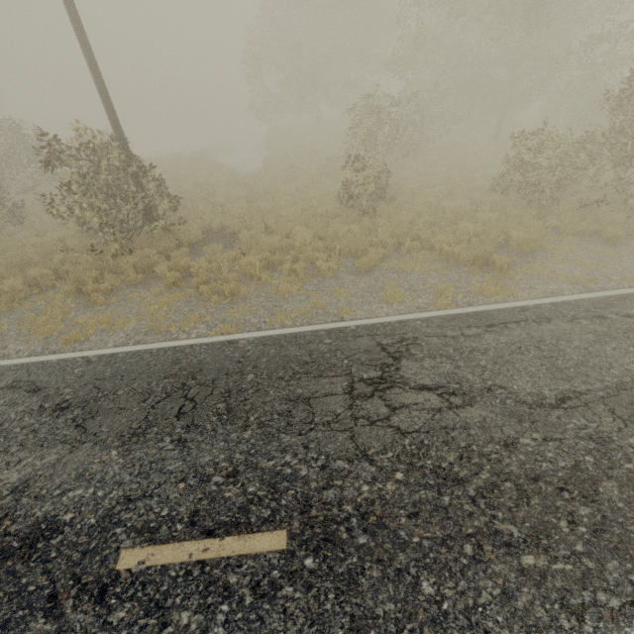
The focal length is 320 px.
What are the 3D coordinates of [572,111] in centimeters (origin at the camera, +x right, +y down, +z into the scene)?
(1339, -1079, 1664)

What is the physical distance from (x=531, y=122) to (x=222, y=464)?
28889 mm

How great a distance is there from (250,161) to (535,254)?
64.0 ft

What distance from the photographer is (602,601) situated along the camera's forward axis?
110 inches

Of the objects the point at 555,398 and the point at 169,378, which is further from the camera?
the point at 169,378

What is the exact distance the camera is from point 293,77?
2430cm

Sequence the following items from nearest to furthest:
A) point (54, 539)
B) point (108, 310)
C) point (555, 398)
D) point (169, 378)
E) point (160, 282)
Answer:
point (54, 539) < point (555, 398) < point (169, 378) < point (108, 310) < point (160, 282)

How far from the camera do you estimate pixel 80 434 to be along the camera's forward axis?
15.2ft

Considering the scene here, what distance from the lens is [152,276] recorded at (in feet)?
29.6

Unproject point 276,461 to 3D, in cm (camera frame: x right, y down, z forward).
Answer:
(-51, 184, 405)

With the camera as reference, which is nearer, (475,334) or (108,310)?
(475,334)

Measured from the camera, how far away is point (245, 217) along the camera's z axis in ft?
38.9

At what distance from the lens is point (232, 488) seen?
381 centimetres

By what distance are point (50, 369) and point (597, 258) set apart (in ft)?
40.5

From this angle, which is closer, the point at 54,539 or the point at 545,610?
the point at 545,610

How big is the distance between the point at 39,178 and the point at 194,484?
23.3 m

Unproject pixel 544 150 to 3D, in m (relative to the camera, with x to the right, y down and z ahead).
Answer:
(7.14, -5.24, 9.95)

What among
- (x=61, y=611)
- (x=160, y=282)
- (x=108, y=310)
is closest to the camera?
(x=61, y=611)

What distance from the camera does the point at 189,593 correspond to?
305 cm

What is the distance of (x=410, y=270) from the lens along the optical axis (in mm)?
8039

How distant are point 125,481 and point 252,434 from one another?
5.35ft

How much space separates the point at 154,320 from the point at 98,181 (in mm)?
5338
